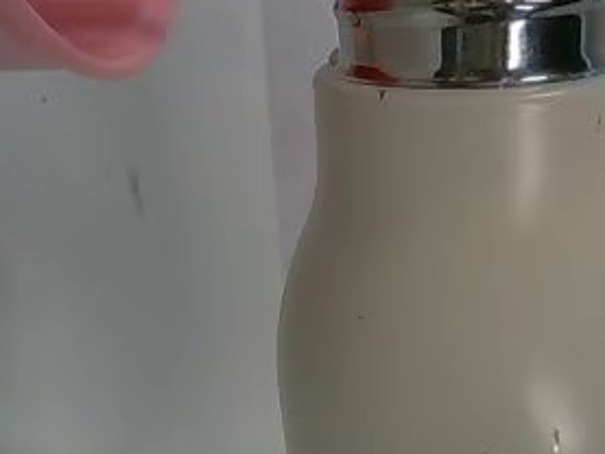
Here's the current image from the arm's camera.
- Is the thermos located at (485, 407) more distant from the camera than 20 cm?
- Nope
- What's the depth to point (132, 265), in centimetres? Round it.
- Approximately 31 cm
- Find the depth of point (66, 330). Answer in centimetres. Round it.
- Approximately 27 cm
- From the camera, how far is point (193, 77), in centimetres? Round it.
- Approximately 38 cm
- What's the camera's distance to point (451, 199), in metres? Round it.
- Approximately 0.11 m
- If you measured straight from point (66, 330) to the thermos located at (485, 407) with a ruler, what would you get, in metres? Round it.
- Approximately 0.18 m
